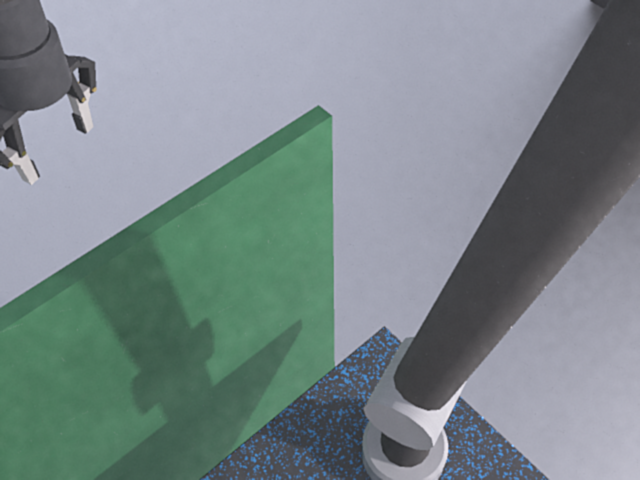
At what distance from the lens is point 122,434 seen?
78.5cm

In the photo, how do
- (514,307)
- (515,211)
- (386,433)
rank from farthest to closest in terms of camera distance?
(386,433) → (514,307) → (515,211)

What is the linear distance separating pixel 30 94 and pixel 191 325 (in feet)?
0.959

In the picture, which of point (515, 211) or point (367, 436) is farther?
point (367, 436)

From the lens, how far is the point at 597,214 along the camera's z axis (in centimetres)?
33.3

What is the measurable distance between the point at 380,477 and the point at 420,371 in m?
0.223

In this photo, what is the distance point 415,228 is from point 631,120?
150.6cm

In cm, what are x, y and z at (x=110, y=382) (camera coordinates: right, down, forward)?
(-20.7, 14.1, 70.2)

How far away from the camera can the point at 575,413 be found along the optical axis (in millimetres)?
1489

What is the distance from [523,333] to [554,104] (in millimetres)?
1366

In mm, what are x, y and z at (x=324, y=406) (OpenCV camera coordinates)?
(5, 184, 786)

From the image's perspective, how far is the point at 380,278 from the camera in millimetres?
1693

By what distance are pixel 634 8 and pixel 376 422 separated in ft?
1.474

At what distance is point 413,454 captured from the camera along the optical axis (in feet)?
2.225

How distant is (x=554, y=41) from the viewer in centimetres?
217.7

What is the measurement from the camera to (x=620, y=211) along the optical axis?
179.4cm

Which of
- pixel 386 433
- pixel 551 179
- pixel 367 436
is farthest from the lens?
pixel 367 436

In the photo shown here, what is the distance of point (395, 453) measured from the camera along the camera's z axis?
2.257ft

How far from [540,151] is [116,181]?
1694mm

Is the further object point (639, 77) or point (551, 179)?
point (551, 179)

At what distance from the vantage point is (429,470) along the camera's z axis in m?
0.708

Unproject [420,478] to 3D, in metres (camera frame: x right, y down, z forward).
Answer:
(0.099, 0.236, 0.703)
